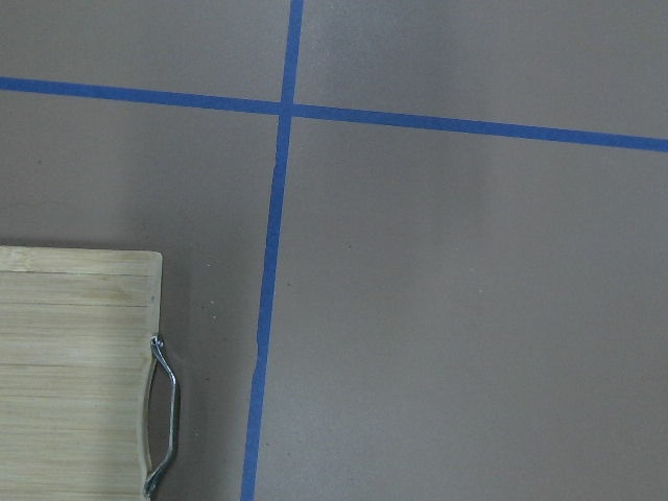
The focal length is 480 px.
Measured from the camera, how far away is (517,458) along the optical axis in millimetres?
387

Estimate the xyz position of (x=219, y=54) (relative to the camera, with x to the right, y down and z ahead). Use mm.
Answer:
(-93, -158, 393)

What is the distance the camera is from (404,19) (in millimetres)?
401

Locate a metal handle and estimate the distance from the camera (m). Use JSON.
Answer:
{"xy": [174, 419], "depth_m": 0.371}

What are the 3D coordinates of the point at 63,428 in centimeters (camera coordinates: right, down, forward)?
(-20.3, 13.4, 35.9)

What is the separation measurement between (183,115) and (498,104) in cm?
25.9

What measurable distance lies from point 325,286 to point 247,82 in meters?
0.177

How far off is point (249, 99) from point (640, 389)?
0.399m

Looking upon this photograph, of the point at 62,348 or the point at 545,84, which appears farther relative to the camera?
the point at 545,84

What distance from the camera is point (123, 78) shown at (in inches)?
15.29

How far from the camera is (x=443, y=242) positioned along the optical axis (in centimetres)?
39.3

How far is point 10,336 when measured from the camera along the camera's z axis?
0.359m

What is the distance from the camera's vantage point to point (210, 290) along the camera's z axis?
38.3 cm

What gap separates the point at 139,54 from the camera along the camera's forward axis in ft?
1.279

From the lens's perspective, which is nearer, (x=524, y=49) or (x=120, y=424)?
(x=120, y=424)

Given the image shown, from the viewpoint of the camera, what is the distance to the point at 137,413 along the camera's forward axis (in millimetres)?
362

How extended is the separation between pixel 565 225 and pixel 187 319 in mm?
317
